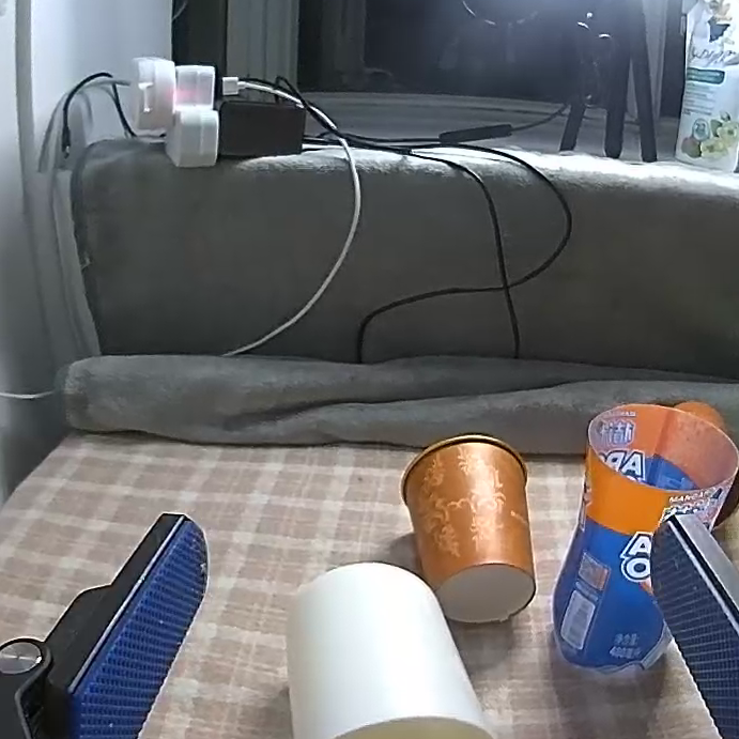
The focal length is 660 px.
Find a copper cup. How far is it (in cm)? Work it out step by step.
Position in the image: (475, 525)
Endpoints: (413, 535), (529, 525)
Size in pixels = √((529 − 413)² + (535 − 525)²) = 116 px
True size ≈ 6.0 cm
Distance from the camera = focal length × true size / size in pixels = 660 × 6.0 / 116 = 34.1 cm
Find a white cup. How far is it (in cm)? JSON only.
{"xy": [384, 693], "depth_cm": 20.0}
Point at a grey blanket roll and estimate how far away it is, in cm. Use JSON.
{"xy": [525, 397], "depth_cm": 46.5}
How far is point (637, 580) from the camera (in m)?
0.254
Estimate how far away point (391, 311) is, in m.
0.490
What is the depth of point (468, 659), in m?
0.302
